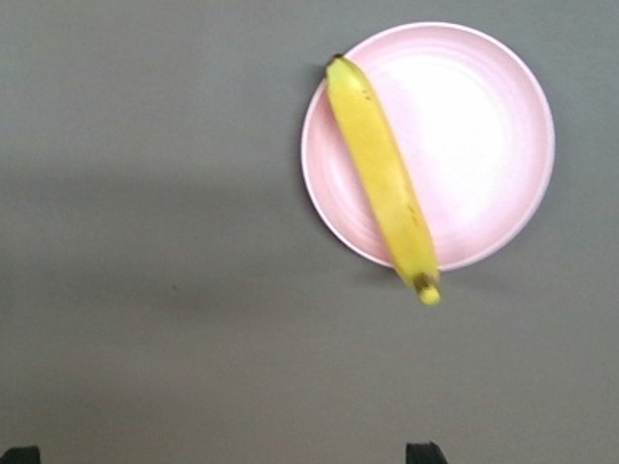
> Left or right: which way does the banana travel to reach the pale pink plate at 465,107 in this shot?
right
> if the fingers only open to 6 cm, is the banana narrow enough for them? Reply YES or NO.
YES
